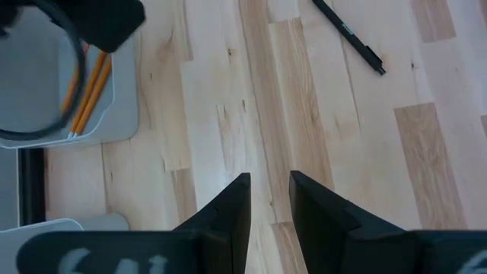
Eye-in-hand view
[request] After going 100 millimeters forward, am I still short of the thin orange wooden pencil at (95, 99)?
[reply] yes
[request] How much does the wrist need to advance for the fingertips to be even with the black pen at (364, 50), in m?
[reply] In the gripper's forward direction, the gap from the tips to the black pen at (364, 50) measures 0.229 meters.
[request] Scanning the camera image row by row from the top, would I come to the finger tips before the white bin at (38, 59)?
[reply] No.
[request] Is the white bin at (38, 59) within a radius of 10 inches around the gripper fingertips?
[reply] no
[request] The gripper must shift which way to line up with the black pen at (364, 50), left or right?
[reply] Horizontally, the black pen at (364, 50) is offset from the gripper to the right.
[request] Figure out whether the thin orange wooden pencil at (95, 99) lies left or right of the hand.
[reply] From the hand's current position, the thin orange wooden pencil at (95, 99) is to the left.
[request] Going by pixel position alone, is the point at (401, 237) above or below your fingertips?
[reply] In the photo, the point at (401, 237) is below the fingertips.
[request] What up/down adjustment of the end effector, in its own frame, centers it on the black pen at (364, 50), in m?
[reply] For the arm to point straight at the black pen at (364, 50), its up/down shift in the gripper frame is 0.056 meters up.
